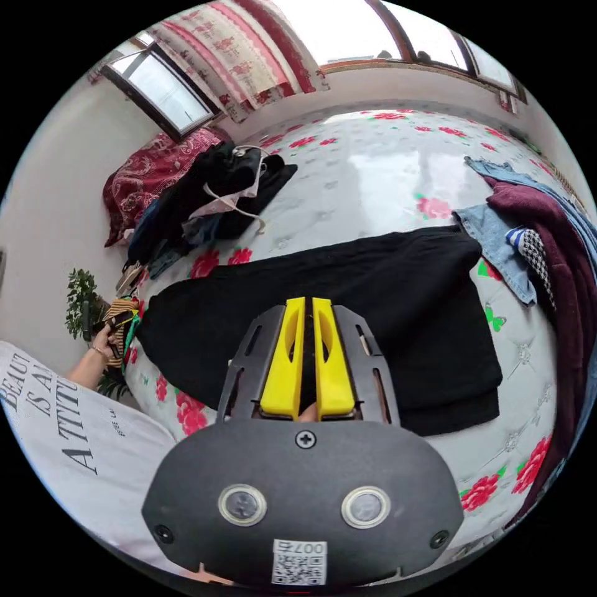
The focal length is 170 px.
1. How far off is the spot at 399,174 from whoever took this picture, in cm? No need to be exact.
37
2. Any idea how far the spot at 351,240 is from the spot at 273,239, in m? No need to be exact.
0.21
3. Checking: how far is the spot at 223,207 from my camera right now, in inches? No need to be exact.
16
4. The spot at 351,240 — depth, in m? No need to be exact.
0.34
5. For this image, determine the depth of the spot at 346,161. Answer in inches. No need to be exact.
19
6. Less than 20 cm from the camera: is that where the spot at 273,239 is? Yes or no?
No
